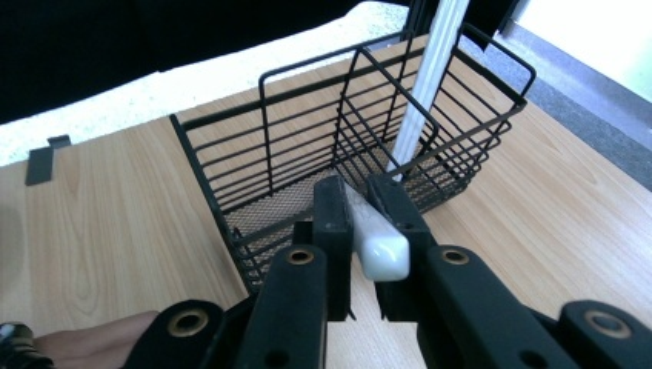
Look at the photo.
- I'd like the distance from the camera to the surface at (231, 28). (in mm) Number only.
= 1129
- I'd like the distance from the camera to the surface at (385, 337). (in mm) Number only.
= 247
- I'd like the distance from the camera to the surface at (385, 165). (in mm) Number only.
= 334
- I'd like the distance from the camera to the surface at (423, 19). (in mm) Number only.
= 1350
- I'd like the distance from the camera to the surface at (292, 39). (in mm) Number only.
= 1553
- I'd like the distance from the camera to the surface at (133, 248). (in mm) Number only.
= 279
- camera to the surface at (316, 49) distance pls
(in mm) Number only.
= 1521
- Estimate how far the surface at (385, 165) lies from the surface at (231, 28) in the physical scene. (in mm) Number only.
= 1017
